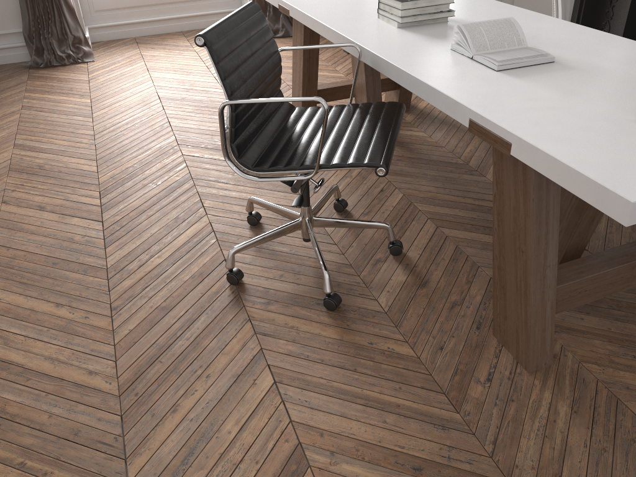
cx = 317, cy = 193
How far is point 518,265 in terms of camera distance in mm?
1579

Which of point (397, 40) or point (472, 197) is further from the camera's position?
point (472, 197)

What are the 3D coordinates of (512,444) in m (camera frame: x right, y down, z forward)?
(0.51, 0.66, 1.45)

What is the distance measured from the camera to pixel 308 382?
64.8 inches

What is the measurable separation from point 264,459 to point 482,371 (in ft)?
2.28

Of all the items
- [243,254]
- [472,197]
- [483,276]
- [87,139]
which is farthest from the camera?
[87,139]

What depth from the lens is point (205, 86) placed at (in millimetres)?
3961

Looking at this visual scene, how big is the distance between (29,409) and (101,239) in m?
0.86

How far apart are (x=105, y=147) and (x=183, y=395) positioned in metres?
1.91

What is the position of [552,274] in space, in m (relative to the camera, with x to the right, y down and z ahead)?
(0.67, 0.23, 1.57)

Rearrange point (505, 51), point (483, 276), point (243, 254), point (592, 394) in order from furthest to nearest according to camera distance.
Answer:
1. point (243, 254)
2. point (483, 276)
3. point (505, 51)
4. point (592, 394)

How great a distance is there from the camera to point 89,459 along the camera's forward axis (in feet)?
4.77

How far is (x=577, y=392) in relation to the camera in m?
1.58

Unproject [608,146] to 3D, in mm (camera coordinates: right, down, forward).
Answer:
(672, -109, 1271)

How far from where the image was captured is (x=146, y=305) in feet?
6.46

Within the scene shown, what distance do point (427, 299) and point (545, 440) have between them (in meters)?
0.60

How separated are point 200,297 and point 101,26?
3954 millimetres

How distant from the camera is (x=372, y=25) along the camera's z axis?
2.31m

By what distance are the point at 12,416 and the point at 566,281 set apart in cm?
168

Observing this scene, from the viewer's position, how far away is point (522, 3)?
4.14 metres

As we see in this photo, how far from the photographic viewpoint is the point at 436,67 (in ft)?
5.93

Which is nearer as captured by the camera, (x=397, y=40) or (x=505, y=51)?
(x=505, y=51)

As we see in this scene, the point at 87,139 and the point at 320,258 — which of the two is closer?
the point at 320,258
